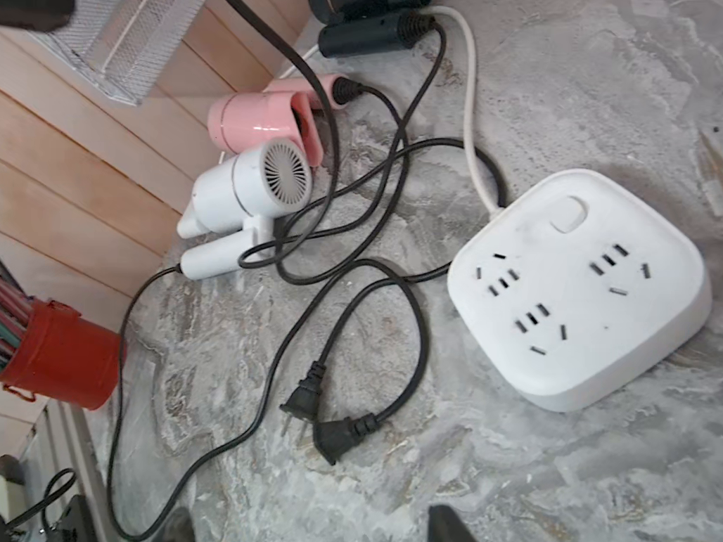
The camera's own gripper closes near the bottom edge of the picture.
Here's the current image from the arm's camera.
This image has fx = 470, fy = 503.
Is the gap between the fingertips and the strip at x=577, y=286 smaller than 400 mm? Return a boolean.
true
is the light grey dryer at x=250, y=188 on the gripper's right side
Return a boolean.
false
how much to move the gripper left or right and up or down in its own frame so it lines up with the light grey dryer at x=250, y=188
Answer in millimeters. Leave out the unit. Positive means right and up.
-62, -45
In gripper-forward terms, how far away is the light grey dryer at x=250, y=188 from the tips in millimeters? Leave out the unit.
347
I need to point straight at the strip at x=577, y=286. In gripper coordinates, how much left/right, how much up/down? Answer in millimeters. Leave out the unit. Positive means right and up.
123, -20
